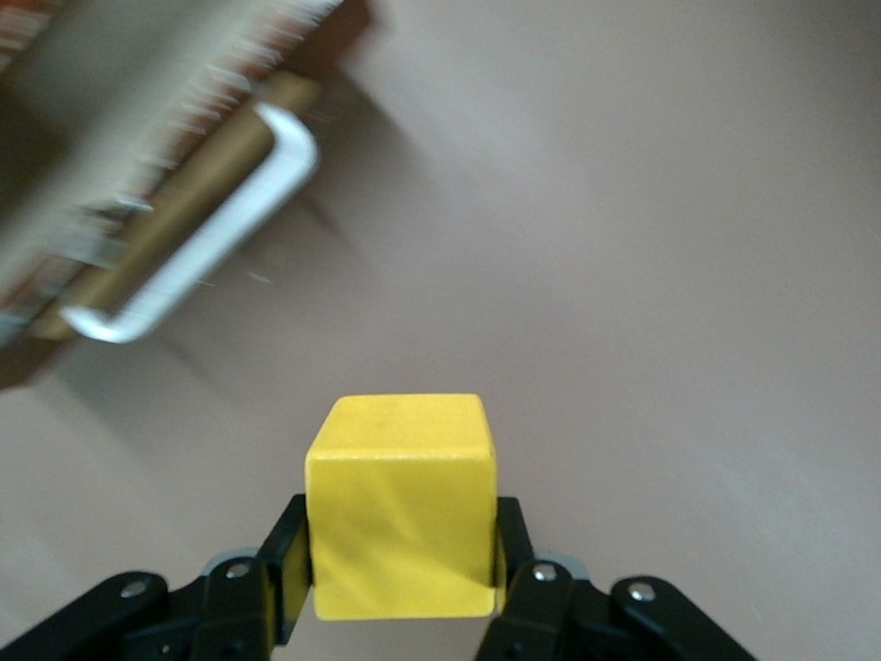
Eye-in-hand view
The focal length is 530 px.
Input: Can the hand, opened 0.1 m, get around the block near (401,506)?
Output: yes
Input: Which of these is closer to the viewer: the handle near (208,241) or the block near (401,506)?
Output: the block
Input: dist the handle near (208,241) to the block near (401,506)?
Output: ~0.22 m
